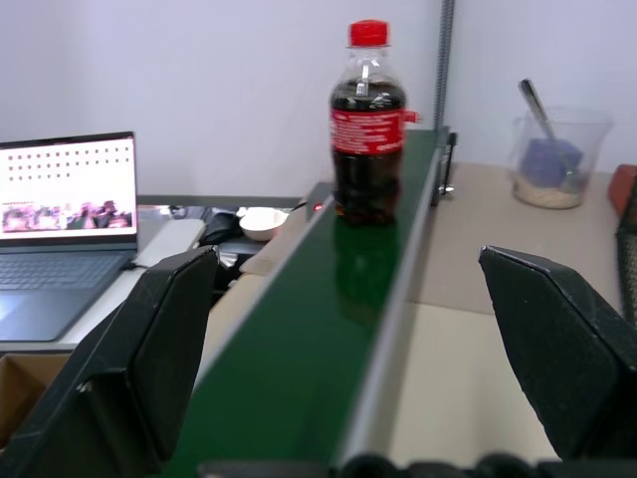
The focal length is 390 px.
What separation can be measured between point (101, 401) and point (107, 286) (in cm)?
71.2

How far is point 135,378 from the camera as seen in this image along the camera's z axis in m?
0.061

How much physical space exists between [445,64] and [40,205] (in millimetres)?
815

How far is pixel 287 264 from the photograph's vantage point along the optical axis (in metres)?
0.295

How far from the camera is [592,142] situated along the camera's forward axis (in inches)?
18.34

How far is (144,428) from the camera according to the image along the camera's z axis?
0.215 ft

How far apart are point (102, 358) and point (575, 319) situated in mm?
80

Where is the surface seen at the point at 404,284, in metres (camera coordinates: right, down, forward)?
(0.057, 0.029, 0.260)

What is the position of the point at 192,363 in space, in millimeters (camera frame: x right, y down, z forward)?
(-27, 27, 84)

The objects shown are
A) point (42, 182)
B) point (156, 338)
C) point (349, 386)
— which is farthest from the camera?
point (42, 182)

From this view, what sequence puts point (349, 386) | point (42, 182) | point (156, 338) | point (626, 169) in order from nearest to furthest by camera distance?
point (156, 338) → point (349, 386) → point (626, 169) → point (42, 182)

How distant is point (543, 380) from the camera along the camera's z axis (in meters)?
0.078

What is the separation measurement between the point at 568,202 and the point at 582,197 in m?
0.021

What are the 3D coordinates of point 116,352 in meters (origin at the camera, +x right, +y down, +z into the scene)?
(-0.032, 0.018, 0.061)

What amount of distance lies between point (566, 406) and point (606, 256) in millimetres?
416

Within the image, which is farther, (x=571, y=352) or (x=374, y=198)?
(x=374, y=198)

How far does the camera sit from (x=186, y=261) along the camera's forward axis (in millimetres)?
85

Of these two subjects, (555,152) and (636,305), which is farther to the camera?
(555,152)

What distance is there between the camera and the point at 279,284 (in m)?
0.271

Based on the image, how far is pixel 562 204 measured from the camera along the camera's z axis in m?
0.501

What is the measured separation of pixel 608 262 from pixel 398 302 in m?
0.286

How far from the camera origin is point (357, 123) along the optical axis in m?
0.307

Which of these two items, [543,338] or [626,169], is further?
[626,169]
